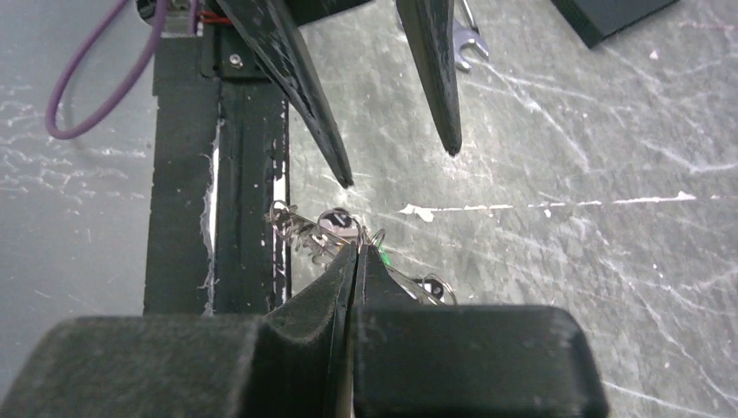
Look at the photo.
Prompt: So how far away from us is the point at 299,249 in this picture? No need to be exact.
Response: About 34 cm.

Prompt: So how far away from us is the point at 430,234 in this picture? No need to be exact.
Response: About 36 cm.

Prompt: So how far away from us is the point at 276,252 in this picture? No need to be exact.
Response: About 34 cm.

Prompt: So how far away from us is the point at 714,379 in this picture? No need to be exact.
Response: About 36 cm.

